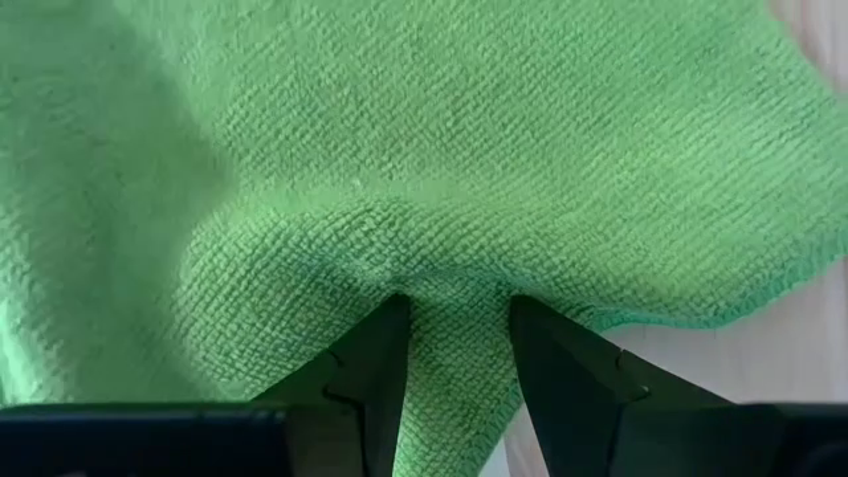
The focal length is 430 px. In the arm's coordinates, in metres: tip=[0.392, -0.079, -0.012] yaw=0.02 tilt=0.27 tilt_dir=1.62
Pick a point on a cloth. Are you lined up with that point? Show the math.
Cloth: at (437, 199)
Going straight down, the gripper lands at: (466, 317)
Gap right in the picture: about -0.007 m
Gap up in the picture: about 0.030 m
Picture right, in the arm's axes = (cos(yaw), sin(yaw)) = (cos(0.02), sin(0.02)) = (1.000, 0.020)
Picture up, in the arm's axes = (-sin(yaw), cos(yaw)) = (-0.020, 1.000)
Move = gap right * picture right + gap up * picture up = -0.007 * (1.000, 0.020) + 0.030 * (-0.020, 1.000) = (-0.008, 0.030) m
Target = tip + move = (0.392, -0.079) + (-0.008, 0.030) = (0.384, -0.049) m
Length of the move = sqrt((-0.008)^2 + 0.030^2) = 0.031 m
Lined up (within 0.02 m)? 0.031 >= 0.02, so no
